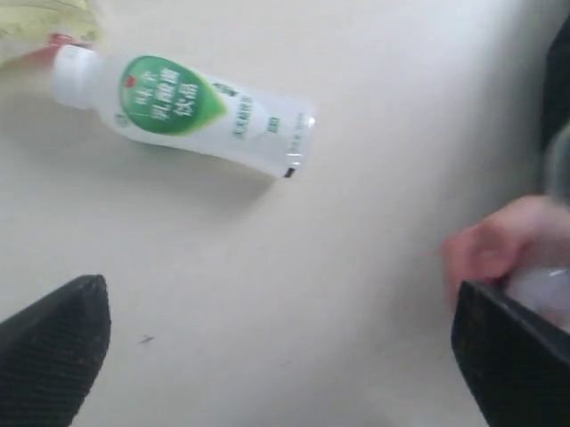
(1) Find out if the point at 416,87 is farther than 25 centimetres from the camera
Solution: yep
(2) Find out if the point at 251,48 is farther than 18 centimetres from the camera
Solution: yep
(3) Find out if the point at 358,175 is farther than 16 centimetres from the camera
Solution: yep
(4) Find out if the point at 457,350 is farther than 20 centimetres from the camera
Solution: nope
(5) Find out if the point at 334,171 is farther than 20 centimetres from the camera
Solution: yep
